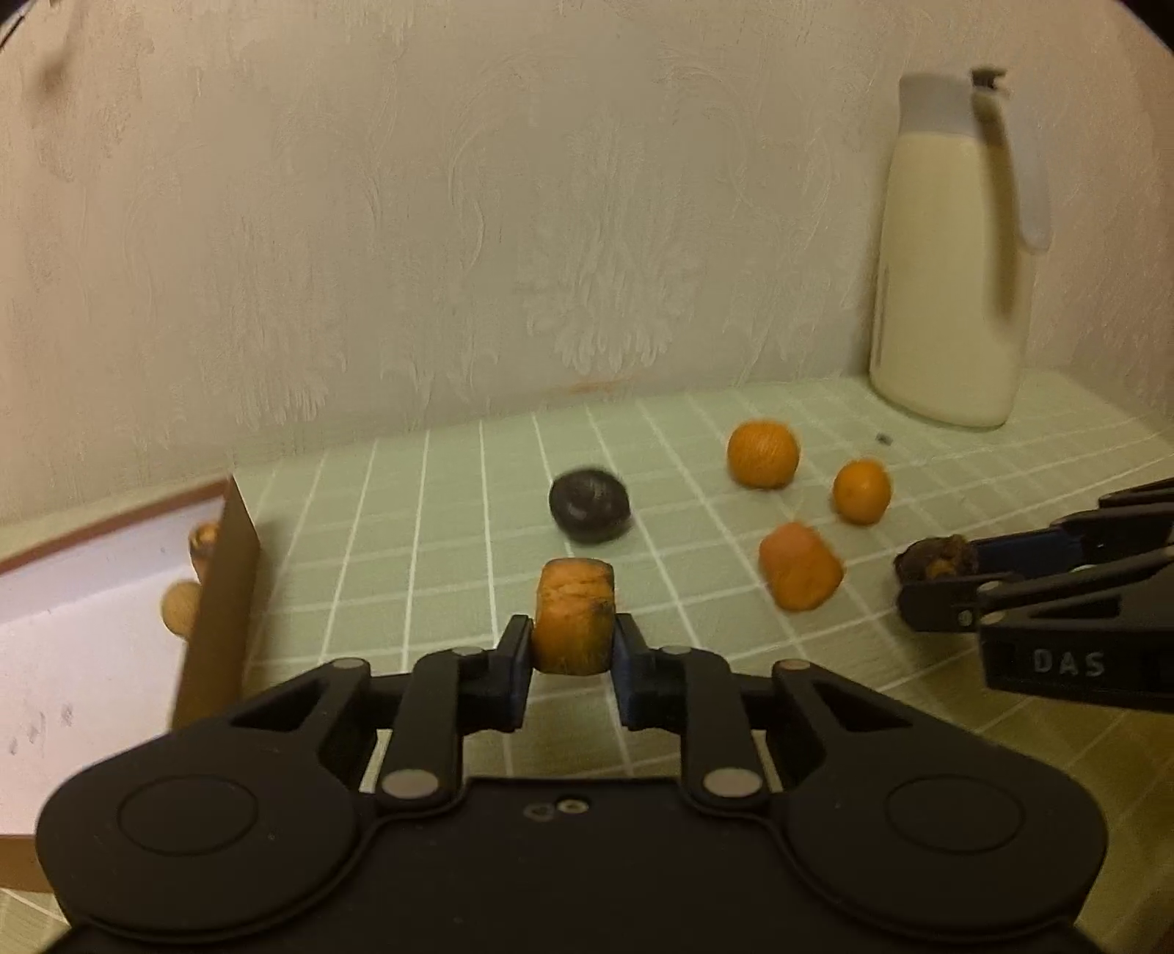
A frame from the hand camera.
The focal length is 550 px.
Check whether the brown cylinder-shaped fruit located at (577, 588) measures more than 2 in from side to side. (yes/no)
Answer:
no
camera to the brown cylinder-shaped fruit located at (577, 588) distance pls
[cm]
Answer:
15.3 cm
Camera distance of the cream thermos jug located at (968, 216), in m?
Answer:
0.262 m
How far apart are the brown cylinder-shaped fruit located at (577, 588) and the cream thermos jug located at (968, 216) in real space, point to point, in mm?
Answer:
359 mm
